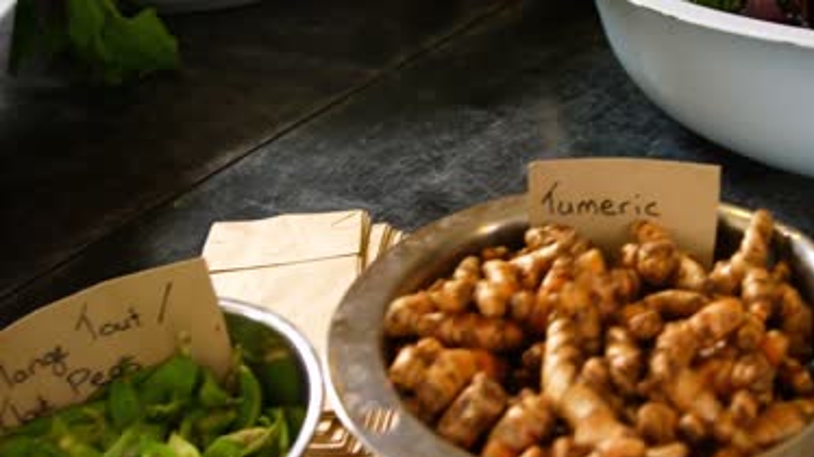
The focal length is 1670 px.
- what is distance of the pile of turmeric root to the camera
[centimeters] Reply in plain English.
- From the lens, the pile of turmeric root is about 76.5 centimetres away.
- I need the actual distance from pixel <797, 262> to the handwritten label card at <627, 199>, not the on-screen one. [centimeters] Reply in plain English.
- Measured in 3D, the distance from pixel <797, 262> to the handwritten label card at <627, 199> is 9.1 centimetres.
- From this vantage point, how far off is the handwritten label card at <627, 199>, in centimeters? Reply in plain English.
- Looking through the camera, the handwritten label card at <627, 199> is about 84.5 centimetres away.
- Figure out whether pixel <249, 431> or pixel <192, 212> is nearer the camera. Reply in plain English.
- Of pixel <249, 431> and pixel <192, 212>, the one nearer the lens is pixel <249, 431>.
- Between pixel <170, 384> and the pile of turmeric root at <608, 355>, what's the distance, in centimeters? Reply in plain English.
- The distance of pixel <170, 384> from the pile of turmeric root at <608, 355> is about 21.9 centimetres.
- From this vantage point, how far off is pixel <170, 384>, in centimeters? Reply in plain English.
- From the lens, pixel <170, 384> is about 81.9 centimetres away.
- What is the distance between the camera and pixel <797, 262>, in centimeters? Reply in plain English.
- The depth of pixel <797, 262> is 82.2 centimetres.
